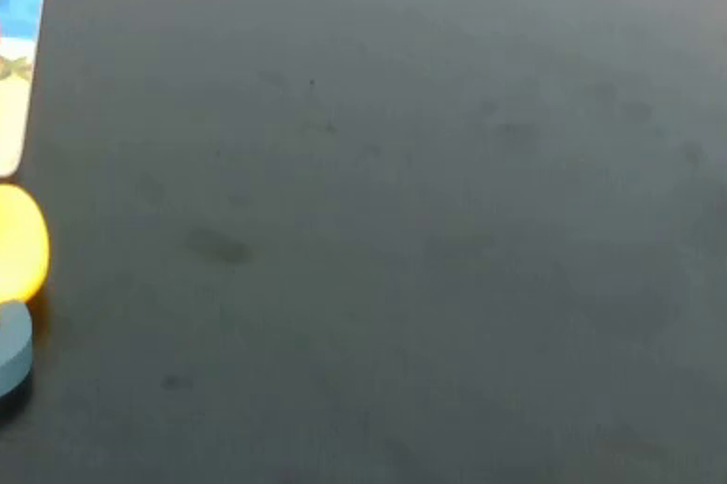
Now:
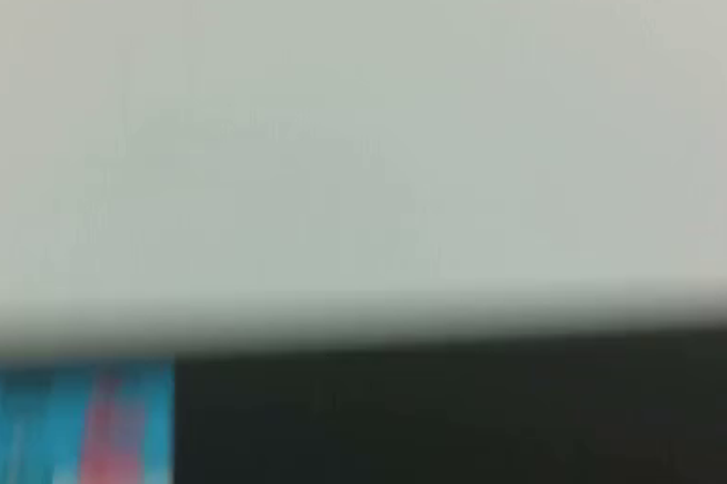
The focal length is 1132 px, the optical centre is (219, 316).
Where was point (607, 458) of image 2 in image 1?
[534, 39]
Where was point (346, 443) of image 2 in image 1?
[228, 0]
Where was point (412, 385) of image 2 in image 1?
out of view
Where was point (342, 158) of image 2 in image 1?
out of view
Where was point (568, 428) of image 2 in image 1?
[490, 11]
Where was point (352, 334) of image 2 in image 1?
out of view
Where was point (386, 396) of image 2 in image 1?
out of view
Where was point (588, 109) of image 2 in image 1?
out of view
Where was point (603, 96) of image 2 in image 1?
out of view
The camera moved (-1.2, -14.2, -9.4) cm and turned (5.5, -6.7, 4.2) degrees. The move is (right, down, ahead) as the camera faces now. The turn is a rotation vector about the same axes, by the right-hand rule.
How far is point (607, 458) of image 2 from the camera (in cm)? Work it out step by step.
In image 1: (534, 39)
Lens distortion: small
Corrected for the turn = (534, 39) rotated by (-5.5, 6.7, -4.2) degrees = (656, 116)
Shift in y = 116 - 458 = -342 px
Pixels from centre = 116 - 316 = -200 px
Depth = (focal length * move down - pixels from centre * move ahead) / shift = (1132 * (-14.2) - (-200) * (-9.4)) / (-342) = (-16074.4 - 1880) / (-342) = -17954.4 / (-342) = 52.5 cm
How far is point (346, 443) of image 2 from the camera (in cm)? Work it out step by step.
In image 1: (228, 0)
Lens distortion: small
Corrected for the turn = (228, 0) rotated by (-5.5, 6.7, -4.2) degrees = (340, 108)
Shift in y = 108 - 443 = -335 px
Pixels from centre = 108 - 316 = -208 px
Depth = (focal length * move down - pixels from centre * move ahead) / shift = (1132 * (-14.2) - (-208) * (-9.4)) / (-335) = (-16074.4 - 1955.2) / (-335) = -18029.6 / (-335) = 53.8 cm
